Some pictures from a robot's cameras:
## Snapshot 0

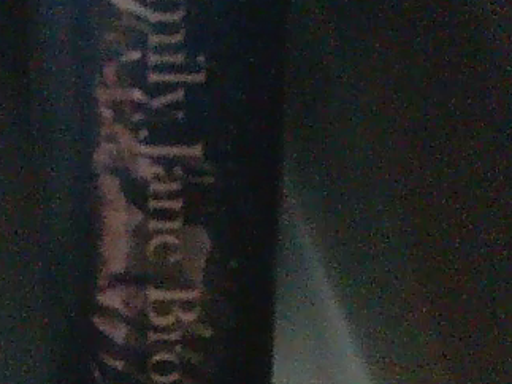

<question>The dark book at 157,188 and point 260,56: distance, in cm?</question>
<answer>1.4 centimeters</answer>
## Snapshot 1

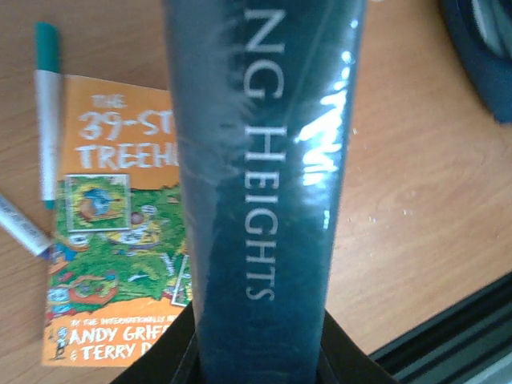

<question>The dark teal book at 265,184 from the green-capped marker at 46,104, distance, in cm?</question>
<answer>21.9 centimeters</answer>
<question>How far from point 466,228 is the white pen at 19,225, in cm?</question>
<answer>39.0 centimeters</answer>
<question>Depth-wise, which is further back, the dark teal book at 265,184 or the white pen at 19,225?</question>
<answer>the white pen</answer>
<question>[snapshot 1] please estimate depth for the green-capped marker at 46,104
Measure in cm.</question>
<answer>20.6 centimeters</answer>
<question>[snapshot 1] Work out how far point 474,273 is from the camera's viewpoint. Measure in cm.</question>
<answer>32.8 centimeters</answer>
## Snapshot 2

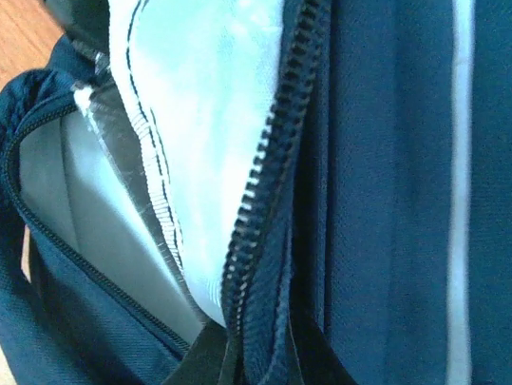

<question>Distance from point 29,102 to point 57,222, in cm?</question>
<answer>5.0 centimeters</answer>
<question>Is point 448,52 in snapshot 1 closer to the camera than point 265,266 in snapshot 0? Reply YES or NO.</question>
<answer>NO</answer>
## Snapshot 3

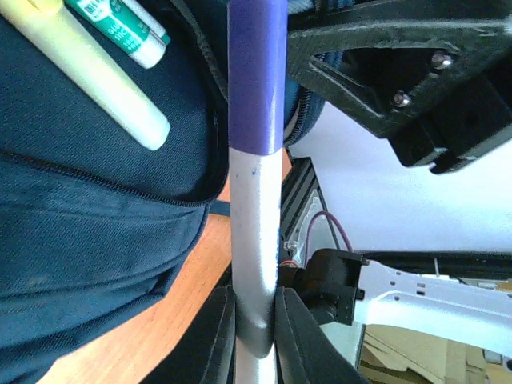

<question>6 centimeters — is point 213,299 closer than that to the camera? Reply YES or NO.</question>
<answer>NO</answer>
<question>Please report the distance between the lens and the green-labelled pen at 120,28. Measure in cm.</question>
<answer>15.5 centimeters</answer>
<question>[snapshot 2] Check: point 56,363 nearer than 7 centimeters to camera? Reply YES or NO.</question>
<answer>NO</answer>
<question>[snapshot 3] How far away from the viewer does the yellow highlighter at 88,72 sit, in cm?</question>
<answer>14.3 centimeters</answer>
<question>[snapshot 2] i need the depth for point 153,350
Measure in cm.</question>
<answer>14.7 centimeters</answer>
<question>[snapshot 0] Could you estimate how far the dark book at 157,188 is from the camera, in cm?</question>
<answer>5.1 centimeters</answer>
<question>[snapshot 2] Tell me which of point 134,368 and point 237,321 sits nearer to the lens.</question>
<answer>point 237,321</answer>
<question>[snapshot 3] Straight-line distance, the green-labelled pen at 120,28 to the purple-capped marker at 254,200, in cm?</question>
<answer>13.4 centimeters</answer>
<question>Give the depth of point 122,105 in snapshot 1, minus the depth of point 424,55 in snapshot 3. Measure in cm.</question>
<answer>7.7 centimeters</answer>
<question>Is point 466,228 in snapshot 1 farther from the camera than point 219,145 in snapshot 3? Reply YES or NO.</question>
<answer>YES</answer>
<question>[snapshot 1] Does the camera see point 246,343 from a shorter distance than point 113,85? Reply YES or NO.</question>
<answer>YES</answer>
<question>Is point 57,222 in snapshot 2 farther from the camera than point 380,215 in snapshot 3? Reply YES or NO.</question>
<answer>NO</answer>
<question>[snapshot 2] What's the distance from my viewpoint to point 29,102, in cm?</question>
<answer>14.3 centimeters</answer>
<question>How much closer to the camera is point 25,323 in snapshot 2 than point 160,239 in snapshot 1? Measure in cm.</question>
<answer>8.5 centimeters</answer>
